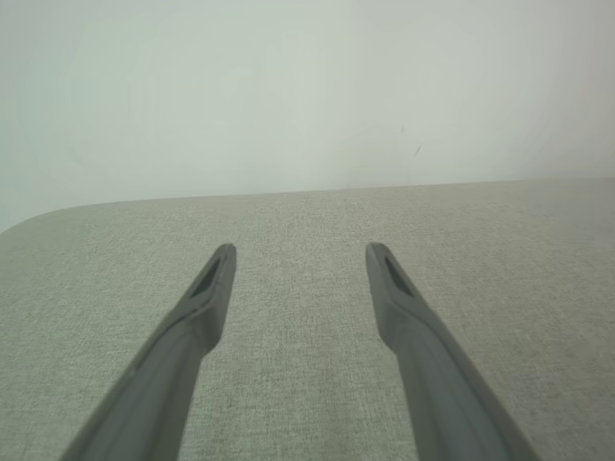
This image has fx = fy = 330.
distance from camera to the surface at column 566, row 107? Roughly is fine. around 571 mm
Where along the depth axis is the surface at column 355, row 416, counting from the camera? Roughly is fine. around 164 mm
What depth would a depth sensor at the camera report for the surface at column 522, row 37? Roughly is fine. around 514 mm
